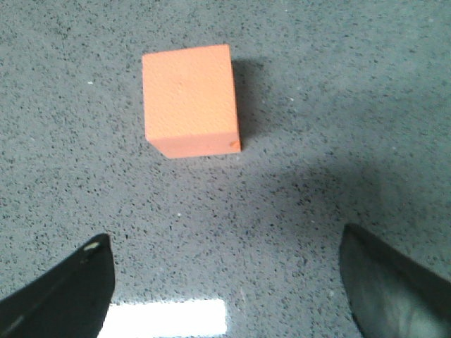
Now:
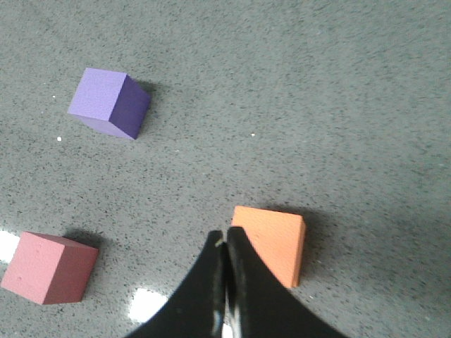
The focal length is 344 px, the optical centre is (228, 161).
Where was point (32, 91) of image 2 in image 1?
out of view
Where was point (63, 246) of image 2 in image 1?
out of view
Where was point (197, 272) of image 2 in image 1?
on the gripper
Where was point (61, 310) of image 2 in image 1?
out of view
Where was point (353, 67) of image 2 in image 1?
out of view
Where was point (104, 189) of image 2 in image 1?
out of view
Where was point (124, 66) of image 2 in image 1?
out of view
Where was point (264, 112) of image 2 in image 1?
out of view
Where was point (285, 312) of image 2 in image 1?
on the gripper
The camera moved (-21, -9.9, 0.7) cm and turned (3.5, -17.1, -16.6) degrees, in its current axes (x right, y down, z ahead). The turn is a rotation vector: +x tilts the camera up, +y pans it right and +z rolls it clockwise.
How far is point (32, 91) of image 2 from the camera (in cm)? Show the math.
Same point in image 1: out of view, so can't triangulate
Estimated depth ≈ 52.4 cm
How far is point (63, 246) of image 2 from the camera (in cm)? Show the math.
Same point in image 1: out of view, so can't triangulate
Estimated depth ≈ 34.7 cm
